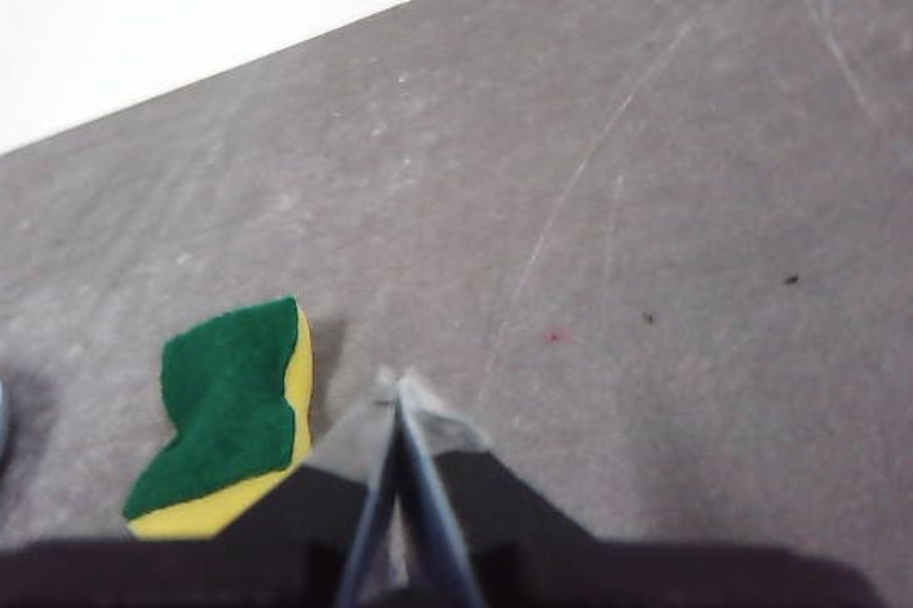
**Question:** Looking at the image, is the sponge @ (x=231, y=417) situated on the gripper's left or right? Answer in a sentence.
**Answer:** Aligning the TCP with the sponge @ (x=231, y=417) requires a shift to the left.

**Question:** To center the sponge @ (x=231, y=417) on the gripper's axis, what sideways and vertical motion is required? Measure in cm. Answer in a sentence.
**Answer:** To center the sponge @ (x=231, y=417) on the tool axis, the gripper moves 6.4 cm left and 9.1 cm down.

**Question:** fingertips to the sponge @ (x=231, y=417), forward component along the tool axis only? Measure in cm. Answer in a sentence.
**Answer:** Along the gripper's pointing direction, the sponge @ (x=231, y=417) lies ahead of the fingertips by 13.9 cm.

